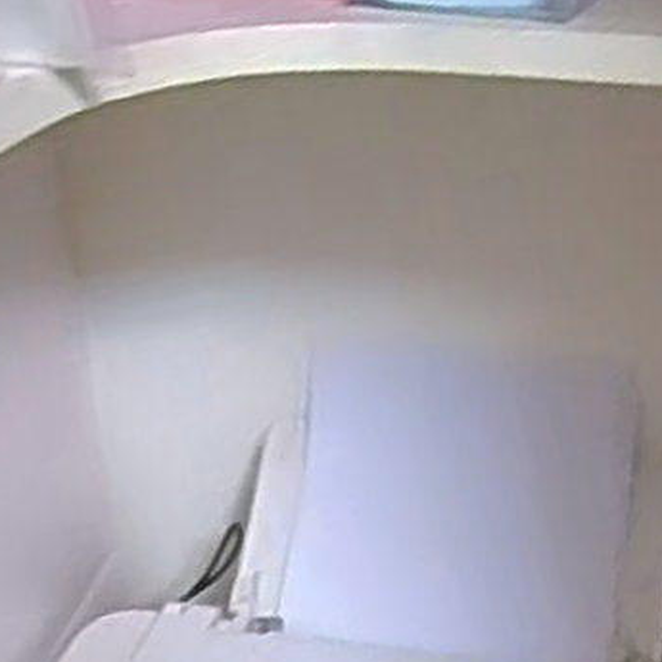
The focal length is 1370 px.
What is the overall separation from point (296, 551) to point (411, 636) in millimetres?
93

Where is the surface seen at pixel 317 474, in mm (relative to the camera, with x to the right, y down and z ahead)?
(-9, 95, 904)

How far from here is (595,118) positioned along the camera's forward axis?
0.869 m

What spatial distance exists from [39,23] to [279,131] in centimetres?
47.5

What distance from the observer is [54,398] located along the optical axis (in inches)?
35.19

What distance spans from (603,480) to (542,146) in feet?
0.720

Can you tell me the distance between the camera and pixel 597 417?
90.8cm

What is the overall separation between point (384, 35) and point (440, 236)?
430 mm

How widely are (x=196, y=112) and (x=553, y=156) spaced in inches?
8.97

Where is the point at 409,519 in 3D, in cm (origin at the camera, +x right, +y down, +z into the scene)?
(5.1, 12.3, 89.2)

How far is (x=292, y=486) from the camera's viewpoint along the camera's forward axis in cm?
90.2

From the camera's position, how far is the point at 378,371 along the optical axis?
0.937m

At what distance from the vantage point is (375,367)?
938mm

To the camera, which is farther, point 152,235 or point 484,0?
point 152,235

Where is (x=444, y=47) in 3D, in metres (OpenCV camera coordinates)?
(0.041, -0.101, 0.503)

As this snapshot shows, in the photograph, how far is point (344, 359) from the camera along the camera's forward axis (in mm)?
933

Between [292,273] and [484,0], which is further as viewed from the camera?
[292,273]

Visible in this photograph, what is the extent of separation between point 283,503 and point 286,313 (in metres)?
0.131

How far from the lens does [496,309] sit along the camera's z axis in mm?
930

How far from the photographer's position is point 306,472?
2.969 feet
